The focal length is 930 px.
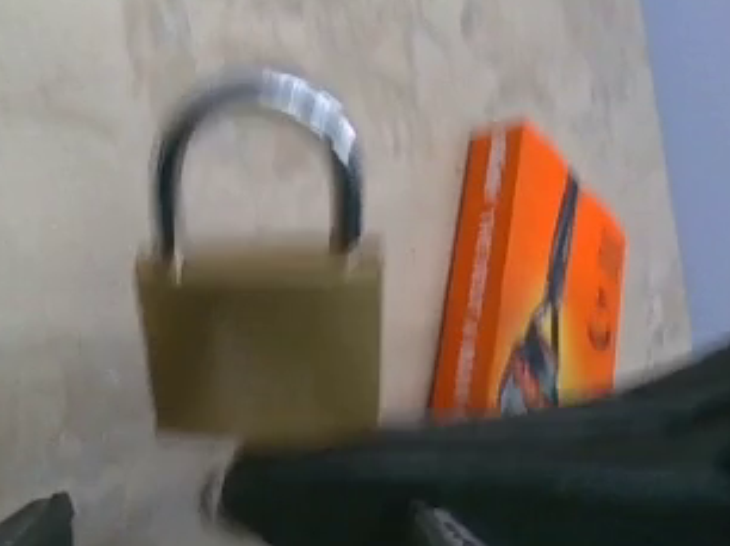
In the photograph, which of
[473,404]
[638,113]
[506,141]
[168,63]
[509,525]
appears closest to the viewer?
[509,525]

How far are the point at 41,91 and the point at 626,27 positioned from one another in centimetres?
40.0

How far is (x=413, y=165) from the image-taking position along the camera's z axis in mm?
356

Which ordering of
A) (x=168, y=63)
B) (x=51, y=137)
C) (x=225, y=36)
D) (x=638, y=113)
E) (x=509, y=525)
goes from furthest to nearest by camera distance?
(x=638, y=113) → (x=225, y=36) → (x=168, y=63) → (x=51, y=137) → (x=509, y=525)

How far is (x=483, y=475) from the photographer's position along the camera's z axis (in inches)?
5.88

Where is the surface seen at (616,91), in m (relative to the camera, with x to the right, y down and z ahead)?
(0.133, -0.096, 0.523)

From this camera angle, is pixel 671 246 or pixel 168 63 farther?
pixel 671 246

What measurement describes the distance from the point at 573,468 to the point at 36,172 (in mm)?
147

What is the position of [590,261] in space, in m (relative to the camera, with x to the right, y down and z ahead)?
(0.096, -0.004, 0.412)

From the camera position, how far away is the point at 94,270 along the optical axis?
23.3 cm

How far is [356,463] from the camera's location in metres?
0.151

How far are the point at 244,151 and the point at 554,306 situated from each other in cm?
15.9

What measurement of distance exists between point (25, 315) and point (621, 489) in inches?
5.54

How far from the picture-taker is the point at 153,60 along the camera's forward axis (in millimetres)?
261

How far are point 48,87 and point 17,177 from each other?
2.6 centimetres

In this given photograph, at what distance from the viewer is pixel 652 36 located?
0.592 m

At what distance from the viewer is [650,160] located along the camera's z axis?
550 mm

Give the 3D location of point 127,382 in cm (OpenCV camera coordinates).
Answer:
(-6.2, 2.8, 23.6)

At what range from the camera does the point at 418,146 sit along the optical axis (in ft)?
1.184

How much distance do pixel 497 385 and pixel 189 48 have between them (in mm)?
157

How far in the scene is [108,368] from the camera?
0.760 ft

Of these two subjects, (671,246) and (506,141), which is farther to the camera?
(671,246)
